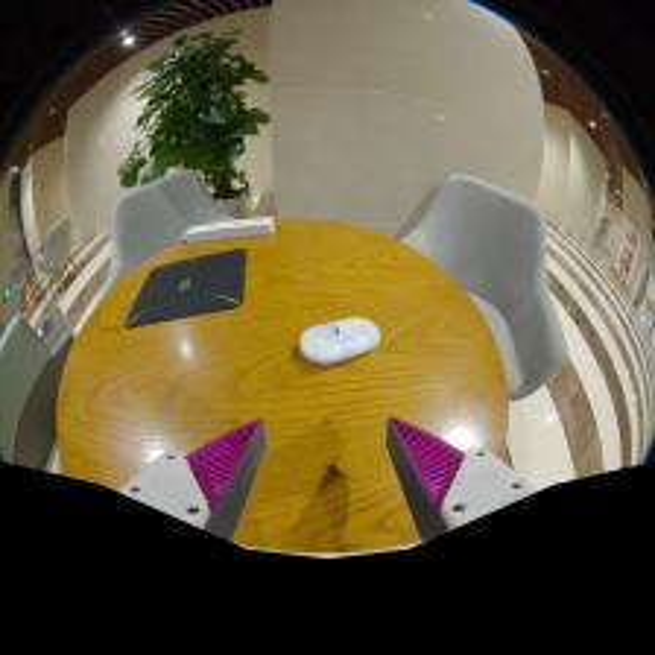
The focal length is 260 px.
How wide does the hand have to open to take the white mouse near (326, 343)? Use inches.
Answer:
It measures about 1.9 inches.
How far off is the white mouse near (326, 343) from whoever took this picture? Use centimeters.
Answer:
The camera is 31.2 centimeters from the white mouse near (326, 343).
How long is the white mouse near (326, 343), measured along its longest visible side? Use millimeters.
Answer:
Roughly 103 millimeters at its longest.
